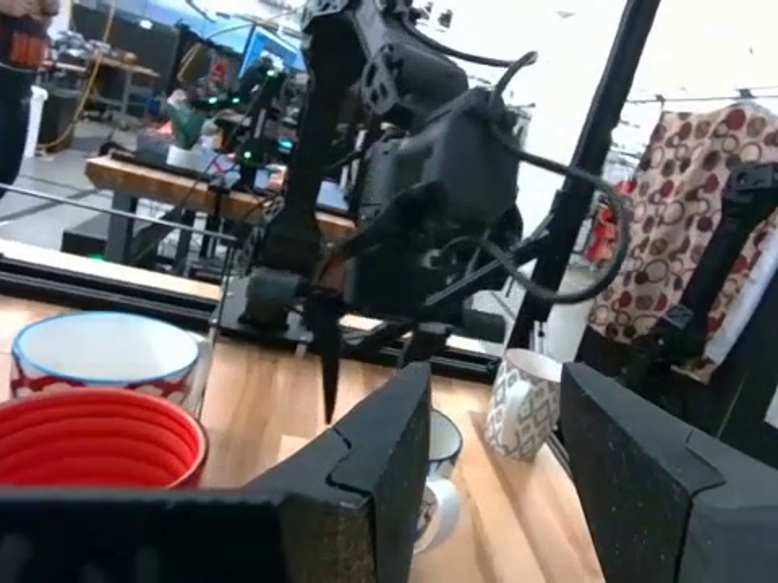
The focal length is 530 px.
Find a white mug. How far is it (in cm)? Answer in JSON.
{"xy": [440, 509], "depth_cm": 33.9}
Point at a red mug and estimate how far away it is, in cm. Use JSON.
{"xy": [86, 438], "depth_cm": 23.4}
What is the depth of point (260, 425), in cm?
51.0
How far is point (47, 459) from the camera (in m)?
0.23
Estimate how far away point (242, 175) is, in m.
1.79
